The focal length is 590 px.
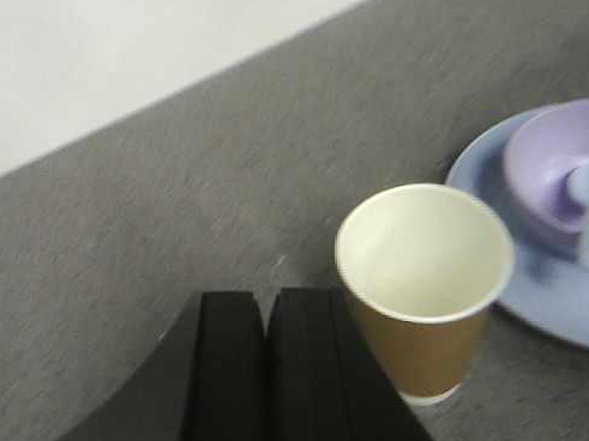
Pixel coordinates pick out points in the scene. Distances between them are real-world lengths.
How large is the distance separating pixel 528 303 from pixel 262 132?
0.980 ft

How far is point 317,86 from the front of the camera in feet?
2.063

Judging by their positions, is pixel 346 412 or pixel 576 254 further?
pixel 576 254

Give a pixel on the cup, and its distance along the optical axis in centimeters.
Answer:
(424, 279), 36.7 centimeters

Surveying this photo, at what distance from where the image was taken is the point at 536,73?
59.0 cm

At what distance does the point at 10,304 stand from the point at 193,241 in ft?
0.531

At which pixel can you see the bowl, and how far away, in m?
(544, 158), 0.483 m

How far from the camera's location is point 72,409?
1.410 ft

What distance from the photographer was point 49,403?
436 millimetres

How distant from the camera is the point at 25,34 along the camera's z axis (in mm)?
533

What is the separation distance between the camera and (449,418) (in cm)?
38.7

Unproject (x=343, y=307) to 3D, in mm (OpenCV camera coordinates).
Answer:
(9, 16, 111)

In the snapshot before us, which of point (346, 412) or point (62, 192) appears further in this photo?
point (62, 192)

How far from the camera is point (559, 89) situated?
1.871ft

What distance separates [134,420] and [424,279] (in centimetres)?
30.5

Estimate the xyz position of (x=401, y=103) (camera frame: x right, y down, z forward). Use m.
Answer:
(0.106, -0.116, 0.590)

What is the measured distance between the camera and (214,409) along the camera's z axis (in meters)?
0.086

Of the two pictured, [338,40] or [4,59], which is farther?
[338,40]

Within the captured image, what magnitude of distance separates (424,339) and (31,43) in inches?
17.51
